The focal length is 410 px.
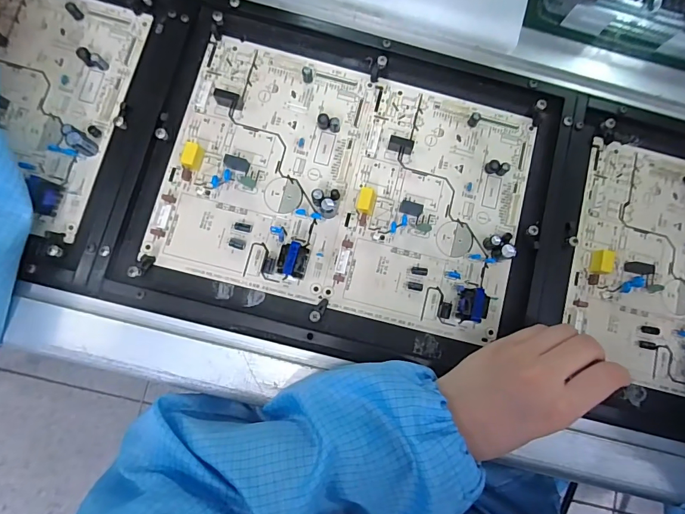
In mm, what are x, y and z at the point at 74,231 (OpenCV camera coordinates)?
(-209, -20, 340)

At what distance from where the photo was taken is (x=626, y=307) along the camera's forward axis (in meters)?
0.328

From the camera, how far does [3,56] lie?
354 millimetres

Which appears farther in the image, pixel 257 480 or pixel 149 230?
pixel 149 230

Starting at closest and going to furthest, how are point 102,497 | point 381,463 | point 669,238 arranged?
point 381,463 < point 102,497 < point 669,238

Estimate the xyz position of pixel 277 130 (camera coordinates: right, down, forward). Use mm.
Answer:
(-53, -105, 350)

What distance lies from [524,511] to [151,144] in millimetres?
522

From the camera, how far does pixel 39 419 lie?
103.2 cm

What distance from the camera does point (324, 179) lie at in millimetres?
345

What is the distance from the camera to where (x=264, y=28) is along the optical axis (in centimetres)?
36.3

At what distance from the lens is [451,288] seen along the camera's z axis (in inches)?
13.07

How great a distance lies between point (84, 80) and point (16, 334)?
205mm

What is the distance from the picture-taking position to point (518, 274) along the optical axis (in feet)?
1.081

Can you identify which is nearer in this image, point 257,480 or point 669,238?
point 257,480

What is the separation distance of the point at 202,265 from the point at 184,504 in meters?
0.164

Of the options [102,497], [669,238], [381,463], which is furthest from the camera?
[669,238]

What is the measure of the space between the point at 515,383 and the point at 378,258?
0.459 ft

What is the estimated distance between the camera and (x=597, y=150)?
0.348 meters

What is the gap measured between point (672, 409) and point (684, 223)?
6.16 inches

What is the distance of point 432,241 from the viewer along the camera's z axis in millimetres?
337

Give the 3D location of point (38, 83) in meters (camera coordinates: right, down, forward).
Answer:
(-0.244, -0.140, 0.352)

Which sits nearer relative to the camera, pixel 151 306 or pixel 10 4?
pixel 151 306

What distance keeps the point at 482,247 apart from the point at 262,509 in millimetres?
244
